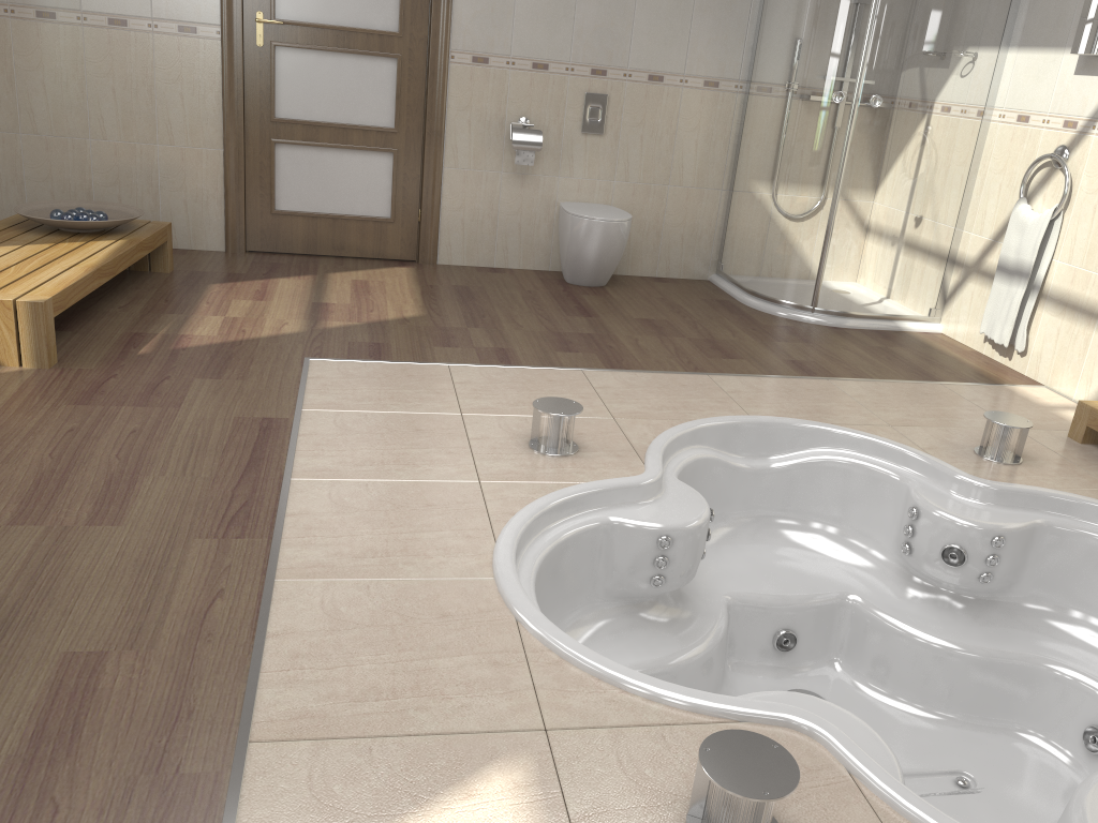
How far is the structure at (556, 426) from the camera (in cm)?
281.0
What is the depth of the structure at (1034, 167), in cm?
397.8
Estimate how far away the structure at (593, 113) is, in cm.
490.1
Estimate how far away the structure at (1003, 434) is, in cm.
311.6
